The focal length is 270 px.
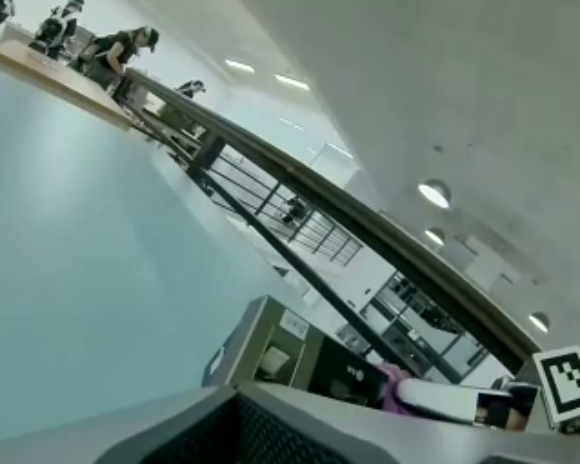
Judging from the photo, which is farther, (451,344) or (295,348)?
(451,344)

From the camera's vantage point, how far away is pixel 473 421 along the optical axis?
0.604 ft

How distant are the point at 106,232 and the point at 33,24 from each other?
5.759 m

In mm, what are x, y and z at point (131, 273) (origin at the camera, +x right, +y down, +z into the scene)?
(-177, 47, 275)

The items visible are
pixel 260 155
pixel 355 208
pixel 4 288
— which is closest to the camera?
pixel 4 288

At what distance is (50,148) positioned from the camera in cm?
36.0

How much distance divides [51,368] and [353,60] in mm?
3721

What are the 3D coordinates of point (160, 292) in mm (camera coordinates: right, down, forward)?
(-147, 69, 287)

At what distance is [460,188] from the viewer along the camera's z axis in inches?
177.94

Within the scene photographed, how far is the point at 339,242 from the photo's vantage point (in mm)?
6137

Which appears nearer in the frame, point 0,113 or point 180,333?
point 180,333

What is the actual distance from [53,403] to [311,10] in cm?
324.2

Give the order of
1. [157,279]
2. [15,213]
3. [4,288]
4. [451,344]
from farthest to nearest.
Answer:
[451,344]
[157,279]
[15,213]
[4,288]

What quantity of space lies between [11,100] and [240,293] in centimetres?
65.5

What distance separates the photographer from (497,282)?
16.203 feet

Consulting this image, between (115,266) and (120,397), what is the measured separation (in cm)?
15.8

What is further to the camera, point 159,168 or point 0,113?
point 159,168

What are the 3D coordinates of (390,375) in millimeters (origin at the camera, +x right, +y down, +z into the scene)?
(102, 139, 250)

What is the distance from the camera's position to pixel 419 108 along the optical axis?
373.7 cm

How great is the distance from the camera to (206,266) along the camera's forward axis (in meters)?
0.430

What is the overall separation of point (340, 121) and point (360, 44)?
3.785 ft

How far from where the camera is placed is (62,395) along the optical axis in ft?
0.387

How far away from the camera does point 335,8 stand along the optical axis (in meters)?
2.405
